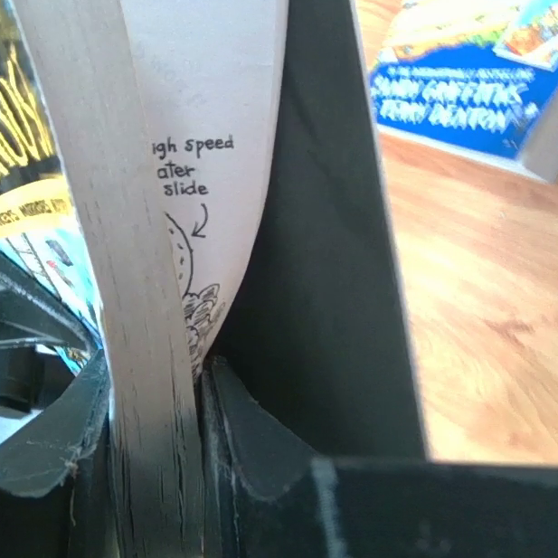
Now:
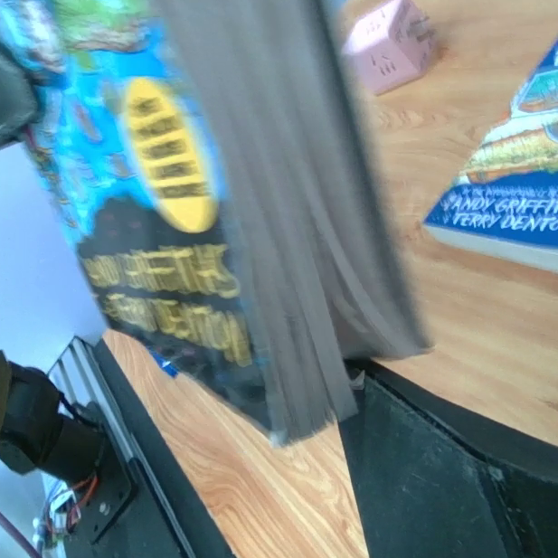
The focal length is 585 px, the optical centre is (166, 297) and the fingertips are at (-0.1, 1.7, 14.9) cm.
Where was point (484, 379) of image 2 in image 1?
[426, 296]
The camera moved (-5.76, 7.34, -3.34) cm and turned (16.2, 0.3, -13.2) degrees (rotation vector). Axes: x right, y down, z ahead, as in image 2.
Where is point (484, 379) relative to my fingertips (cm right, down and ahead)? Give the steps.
In image 1: (426, 296)
Lens distortion: small
With the camera's turn undone = (426, 296) rotated by (-16.2, -0.3, 13.2) degrees = (410, 528)
Shift in y = 528 - 379 = 149 px
Pixels from centre = 528 - 297 = 231 px
Depth = (focal length * move down - pixels from centre * move ahead) / shift = (585 * 7.34 - 231 * (-3.34)) / 149 = (4293.9 - (-771.54)) / 149 = 5065.44 / 149 = 34.0 cm
Right of the camera = (x - centre x) * depth / focal length = (484 - 166) * 34.0 / 585 = 18.5 cm
Down from the camera = (y - centre y) * depth / focal length = (379 - 297) * 34.0 / 585 = 4.8 cm
Offset = (right, down, depth) - fingertips = (18.5, 4.8, 34.0) - (-0.1, 1.7, 14.9) = (18.6, 3.1, 19.1) cm
If I closed now, would that point be between the fingertips? no
